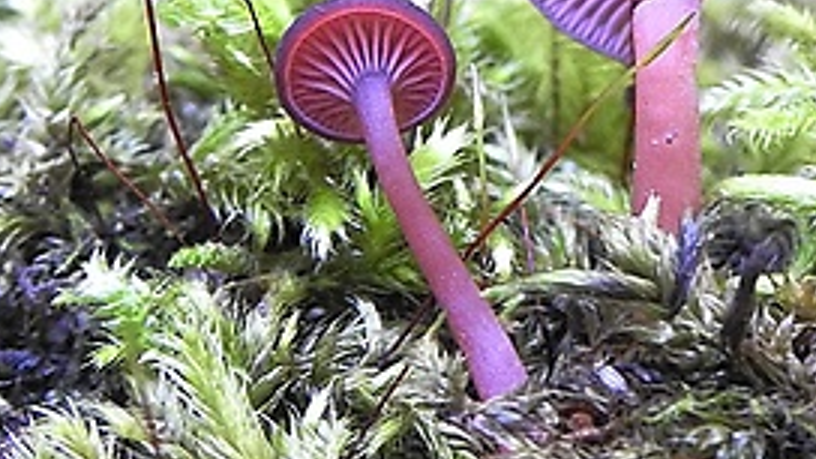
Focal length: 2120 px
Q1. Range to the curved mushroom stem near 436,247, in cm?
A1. 8.9 cm

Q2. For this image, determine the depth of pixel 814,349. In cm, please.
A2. 8.7 cm

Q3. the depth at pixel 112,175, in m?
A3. 0.100 m

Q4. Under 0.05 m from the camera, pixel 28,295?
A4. No

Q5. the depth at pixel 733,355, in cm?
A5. 8.5 cm

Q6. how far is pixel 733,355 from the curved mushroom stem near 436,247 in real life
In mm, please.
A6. 13 mm

